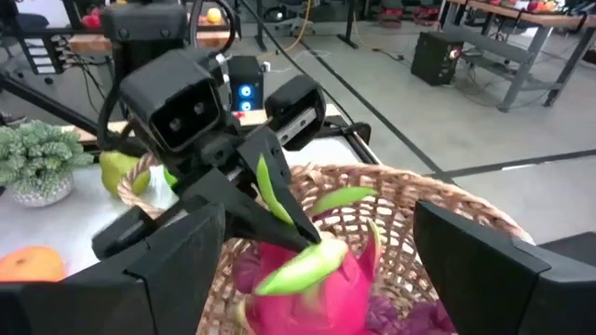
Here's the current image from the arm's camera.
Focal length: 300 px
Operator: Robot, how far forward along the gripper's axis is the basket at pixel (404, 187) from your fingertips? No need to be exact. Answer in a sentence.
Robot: The approach depth from the fingertips to the basket is about 16cm.
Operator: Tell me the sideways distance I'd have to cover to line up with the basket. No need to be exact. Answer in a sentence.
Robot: The lateral move that lines the hand up with the basket is 9cm to the right.
